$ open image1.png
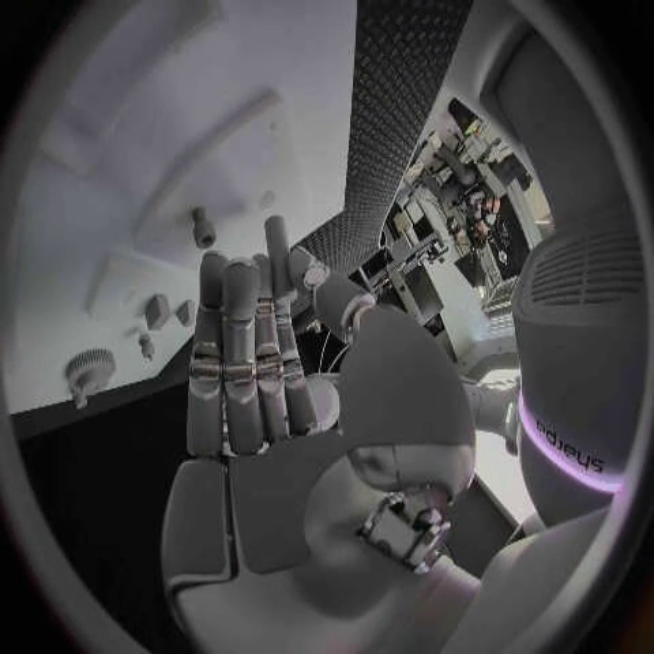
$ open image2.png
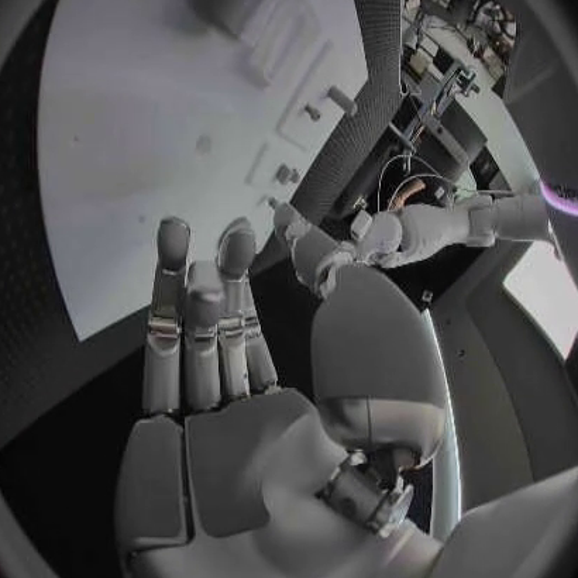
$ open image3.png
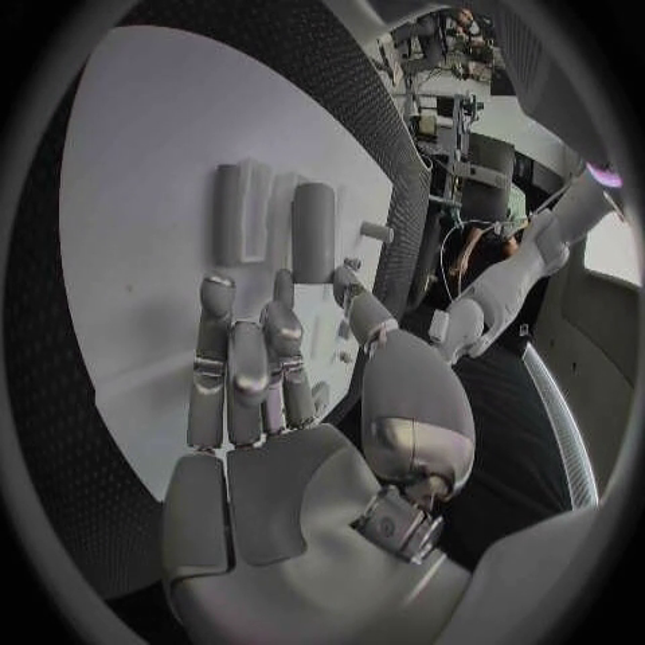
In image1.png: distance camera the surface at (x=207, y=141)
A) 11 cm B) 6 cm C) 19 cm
B)
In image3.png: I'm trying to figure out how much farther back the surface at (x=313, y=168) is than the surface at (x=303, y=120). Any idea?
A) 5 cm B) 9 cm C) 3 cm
C)
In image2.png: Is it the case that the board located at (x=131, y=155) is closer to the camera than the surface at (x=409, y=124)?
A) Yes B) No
A)
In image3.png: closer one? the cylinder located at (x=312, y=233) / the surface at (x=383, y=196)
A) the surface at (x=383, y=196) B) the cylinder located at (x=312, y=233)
B)
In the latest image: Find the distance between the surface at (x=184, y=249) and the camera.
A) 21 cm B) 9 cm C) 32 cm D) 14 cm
B)
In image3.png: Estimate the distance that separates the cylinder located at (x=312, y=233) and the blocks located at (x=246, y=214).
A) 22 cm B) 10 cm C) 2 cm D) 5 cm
D)
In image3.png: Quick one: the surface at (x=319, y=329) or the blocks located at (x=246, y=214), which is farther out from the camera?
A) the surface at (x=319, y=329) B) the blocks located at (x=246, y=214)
A)
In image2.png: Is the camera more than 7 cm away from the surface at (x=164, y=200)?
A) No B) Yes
B)
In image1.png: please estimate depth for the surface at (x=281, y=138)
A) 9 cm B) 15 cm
A)
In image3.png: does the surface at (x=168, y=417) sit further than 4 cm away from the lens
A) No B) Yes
B)
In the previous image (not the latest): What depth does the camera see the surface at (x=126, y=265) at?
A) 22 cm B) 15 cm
B)
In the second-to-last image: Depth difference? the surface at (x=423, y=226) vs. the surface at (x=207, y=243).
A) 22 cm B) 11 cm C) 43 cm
B)
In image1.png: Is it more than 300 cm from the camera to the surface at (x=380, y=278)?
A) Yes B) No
B)
